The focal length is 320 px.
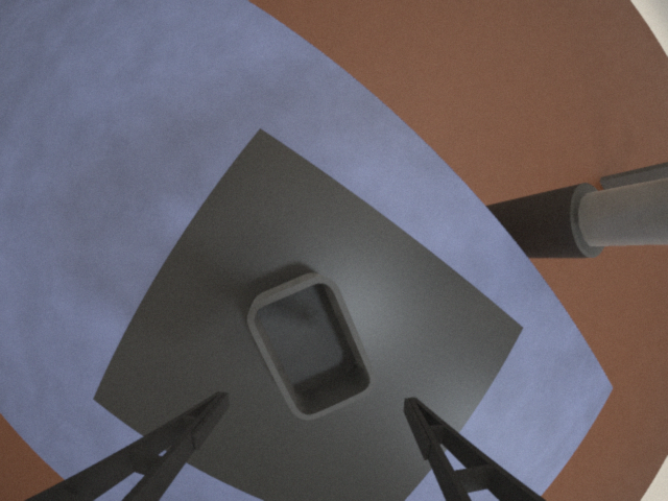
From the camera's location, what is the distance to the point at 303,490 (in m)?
0.24

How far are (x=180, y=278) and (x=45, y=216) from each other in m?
0.15

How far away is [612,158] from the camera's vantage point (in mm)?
1266

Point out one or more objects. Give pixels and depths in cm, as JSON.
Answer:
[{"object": "tray", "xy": [311, 346], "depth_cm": 24.5}]

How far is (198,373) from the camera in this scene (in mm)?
231

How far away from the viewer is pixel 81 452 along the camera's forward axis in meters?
0.20

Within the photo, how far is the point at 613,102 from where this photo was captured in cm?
130.9

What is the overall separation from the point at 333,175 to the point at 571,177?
1458mm

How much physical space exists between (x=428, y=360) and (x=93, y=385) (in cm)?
30.5

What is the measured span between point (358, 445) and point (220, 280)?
0.622 feet

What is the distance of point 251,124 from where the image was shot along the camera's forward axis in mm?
244

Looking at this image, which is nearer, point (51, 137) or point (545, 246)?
point (51, 137)

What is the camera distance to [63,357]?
8.12 inches

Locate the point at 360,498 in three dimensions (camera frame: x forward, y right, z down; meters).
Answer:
(0.253, 0.027, 0.248)

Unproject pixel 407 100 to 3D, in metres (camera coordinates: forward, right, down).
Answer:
(1.020, 0.257, -0.524)

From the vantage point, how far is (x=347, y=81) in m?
0.26

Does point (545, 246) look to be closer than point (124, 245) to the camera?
No

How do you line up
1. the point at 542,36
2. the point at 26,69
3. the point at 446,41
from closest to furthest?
1. the point at 26,69
2. the point at 446,41
3. the point at 542,36
